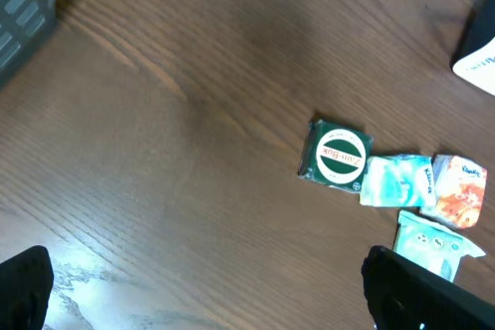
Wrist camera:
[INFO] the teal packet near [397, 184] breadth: 7.4 centimetres
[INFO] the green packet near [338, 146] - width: 6.4 centimetres
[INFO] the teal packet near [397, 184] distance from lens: 33.3 centimetres
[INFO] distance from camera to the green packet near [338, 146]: 33.1 centimetres
